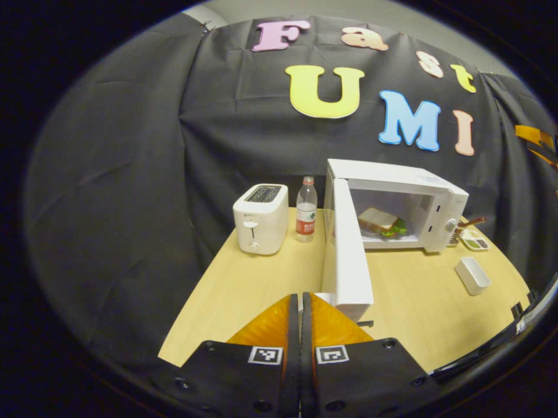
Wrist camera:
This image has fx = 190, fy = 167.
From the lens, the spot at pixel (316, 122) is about 69 cm away.
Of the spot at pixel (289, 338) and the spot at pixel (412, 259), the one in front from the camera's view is the spot at pixel (289, 338).
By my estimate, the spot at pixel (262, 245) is 54 cm from the camera.
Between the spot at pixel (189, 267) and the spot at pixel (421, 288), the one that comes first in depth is the spot at pixel (421, 288).
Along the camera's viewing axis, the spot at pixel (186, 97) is 66 cm out.
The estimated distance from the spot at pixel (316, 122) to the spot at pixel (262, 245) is 59 cm.
